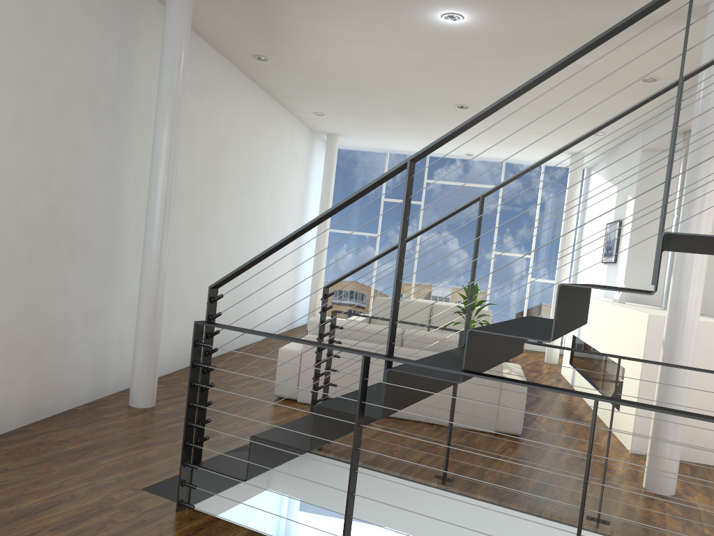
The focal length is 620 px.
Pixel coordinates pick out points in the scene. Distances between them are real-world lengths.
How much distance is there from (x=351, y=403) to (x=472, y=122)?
101 centimetres

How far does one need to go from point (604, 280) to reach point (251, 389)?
3954 mm

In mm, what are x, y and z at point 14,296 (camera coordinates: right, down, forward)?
(-1582, 56, 2859)

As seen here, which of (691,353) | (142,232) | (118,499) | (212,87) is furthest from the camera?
(212,87)

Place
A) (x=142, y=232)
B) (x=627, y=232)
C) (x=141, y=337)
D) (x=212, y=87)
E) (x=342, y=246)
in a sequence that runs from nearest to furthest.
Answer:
1. (x=141, y=337)
2. (x=142, y=232)
3. (x=212, y=87)
4. (x=627, y=232)
5. (x=342, y=246)

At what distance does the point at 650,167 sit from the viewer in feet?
18.0

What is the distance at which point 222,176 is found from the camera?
501 cm

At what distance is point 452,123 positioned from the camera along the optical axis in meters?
6.17

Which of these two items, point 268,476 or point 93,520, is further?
point 268,476

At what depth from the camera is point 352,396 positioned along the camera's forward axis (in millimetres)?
2246

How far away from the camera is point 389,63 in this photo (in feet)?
14.7

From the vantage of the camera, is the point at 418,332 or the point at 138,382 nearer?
the point at 138,382

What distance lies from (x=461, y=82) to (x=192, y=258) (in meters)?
2.46

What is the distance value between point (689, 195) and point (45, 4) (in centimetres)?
317

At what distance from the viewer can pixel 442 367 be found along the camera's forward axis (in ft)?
6.05

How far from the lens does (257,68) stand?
4973mm

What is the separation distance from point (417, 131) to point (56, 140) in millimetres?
4421

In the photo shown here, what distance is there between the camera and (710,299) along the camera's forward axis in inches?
208

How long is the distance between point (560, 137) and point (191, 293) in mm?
4007

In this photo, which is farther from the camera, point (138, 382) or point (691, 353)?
point (138, 382)

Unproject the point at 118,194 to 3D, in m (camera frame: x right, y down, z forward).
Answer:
(-1.38, -0.52, 3.58)

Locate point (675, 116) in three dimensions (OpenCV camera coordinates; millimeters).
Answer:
(831, -436, 1613)

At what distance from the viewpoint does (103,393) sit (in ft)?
12.1
